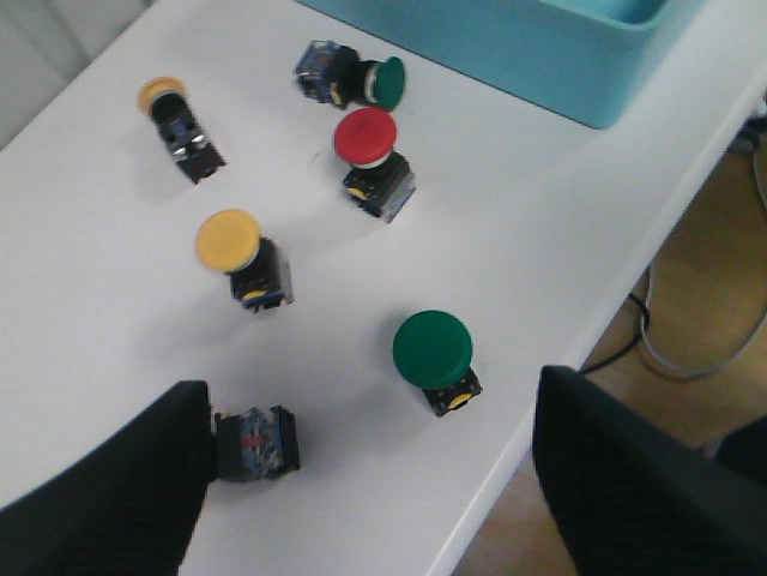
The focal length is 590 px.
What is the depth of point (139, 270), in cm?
42.1
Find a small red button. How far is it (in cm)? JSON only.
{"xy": [366, 135], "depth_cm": 34.1}
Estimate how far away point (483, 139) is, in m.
0.408
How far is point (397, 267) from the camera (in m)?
0.384
